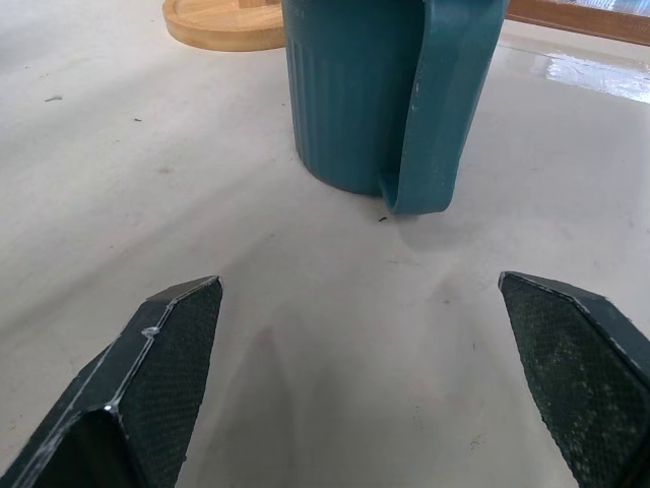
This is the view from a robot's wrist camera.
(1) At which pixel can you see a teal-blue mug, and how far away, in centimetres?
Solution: 345,90, 13.0 cm
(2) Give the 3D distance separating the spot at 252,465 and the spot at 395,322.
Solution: ~5.5 cm
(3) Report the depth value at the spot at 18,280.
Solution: ~13.2 cm
